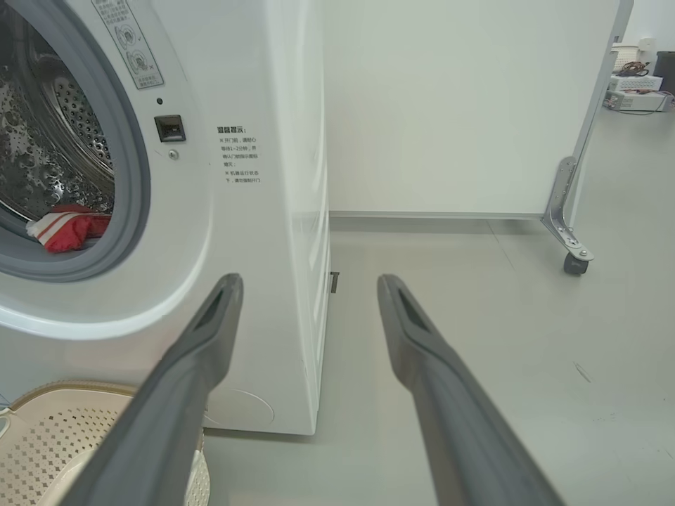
At what distance from the camera does pixel (227,156) appear? Roughly is fine. Don't use digits. -> Ten inches
pixel (235,447) or the wheeled white panel at (466,105) nearer to camera -> Pixel (235,447)
depth of pixel (250,450)
Roughly is fine. Don't use digits. -> Nineteen inches
Estimate how far from the lens pixel (437,297) is. Roughly is fine. Don't use digits. -> Thirty inches
Okay, pixel (310,24) versus pixel (649,34): which one's closer to the camera? -> Pixel (310,24)
